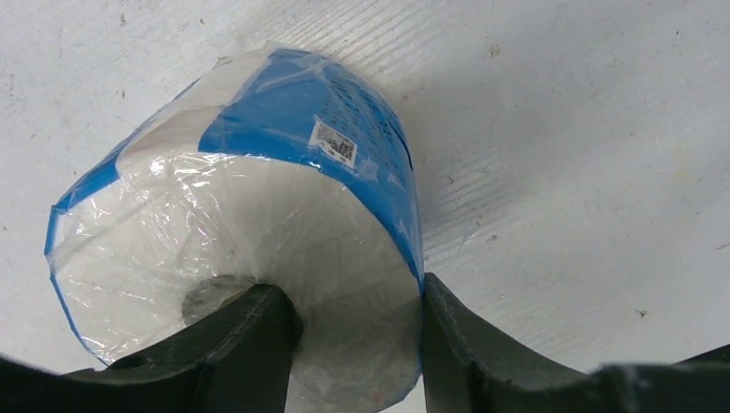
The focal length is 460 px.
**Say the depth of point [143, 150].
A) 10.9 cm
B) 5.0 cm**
A

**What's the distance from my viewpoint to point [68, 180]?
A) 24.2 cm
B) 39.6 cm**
A

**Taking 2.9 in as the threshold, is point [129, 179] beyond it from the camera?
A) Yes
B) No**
A

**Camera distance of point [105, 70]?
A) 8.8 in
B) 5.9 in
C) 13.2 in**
A

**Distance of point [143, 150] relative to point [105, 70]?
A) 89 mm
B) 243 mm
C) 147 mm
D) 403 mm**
C

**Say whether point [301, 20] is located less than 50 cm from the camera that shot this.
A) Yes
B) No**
A

